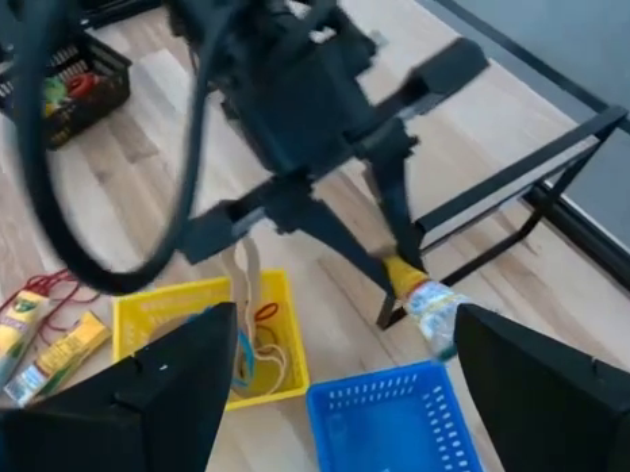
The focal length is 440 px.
On which side, left or right, of the fingers is the blue tray located at (388, 421)? Tell me briefly. Easy: right.
how much do we shift the wrist sideways to center the fingers on the yellow tray located at (145, 309)
Report lengths in mm. Tell me briefly. My estimate is 157 mm to the left.
End effector frame, image vertical: up or down toward the blue tray located at (388, 421)? Tell me briefly. Move the hand down.
